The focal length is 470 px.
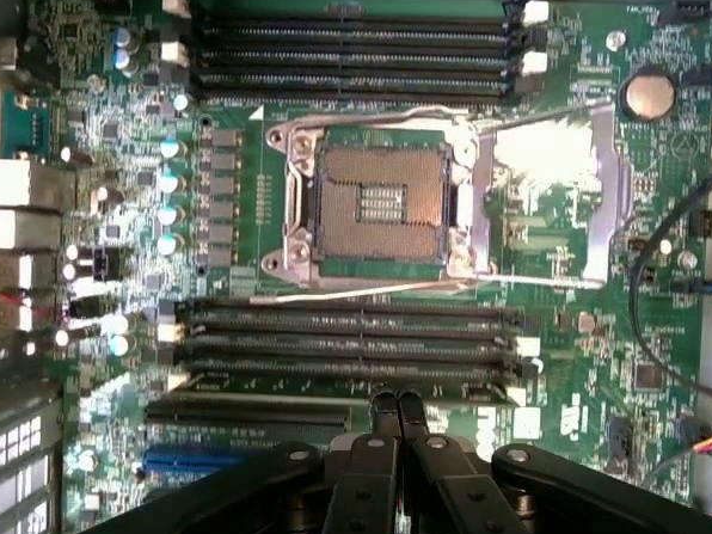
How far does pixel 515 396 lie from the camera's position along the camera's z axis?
19.6 cm

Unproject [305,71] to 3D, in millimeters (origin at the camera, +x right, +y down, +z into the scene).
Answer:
(-22, -85, 204)

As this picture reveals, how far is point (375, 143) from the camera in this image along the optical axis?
0.205 meters

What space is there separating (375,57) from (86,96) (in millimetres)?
130

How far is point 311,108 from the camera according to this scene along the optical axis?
0.206m

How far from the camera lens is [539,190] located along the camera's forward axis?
0.203 m

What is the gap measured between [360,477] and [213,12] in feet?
0.662

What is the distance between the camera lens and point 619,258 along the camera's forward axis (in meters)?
0.202

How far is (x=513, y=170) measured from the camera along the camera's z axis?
8.00 inches

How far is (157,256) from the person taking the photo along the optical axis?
21.1cm

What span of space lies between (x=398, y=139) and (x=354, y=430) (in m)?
0.129

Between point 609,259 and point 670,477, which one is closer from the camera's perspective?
point 609,259

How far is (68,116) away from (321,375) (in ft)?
0.530

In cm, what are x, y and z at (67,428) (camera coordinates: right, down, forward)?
(-13.2, 7.4, 21.5)

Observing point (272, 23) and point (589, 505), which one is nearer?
point (589, 505)

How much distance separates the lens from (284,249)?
0.669ft

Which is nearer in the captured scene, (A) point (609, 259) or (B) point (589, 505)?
(B) point (589, 505)
